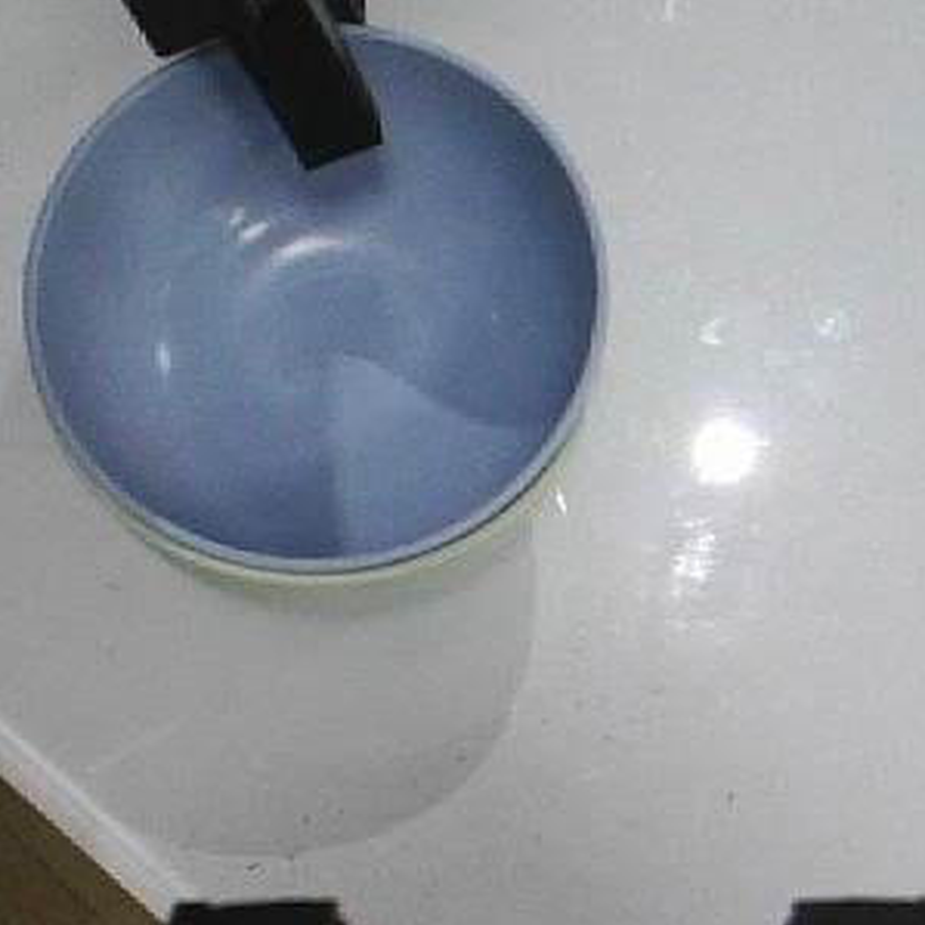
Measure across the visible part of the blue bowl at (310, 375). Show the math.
Real size: about 13.4 cm
Edge pixels: (28, 343), (599, 270)
Size in pixels = sqrt((599 - 28)^2 + (343 - 270)^2) = 576 px
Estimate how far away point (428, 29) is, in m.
0.50
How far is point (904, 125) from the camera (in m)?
0.49
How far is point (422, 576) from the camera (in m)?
0.36
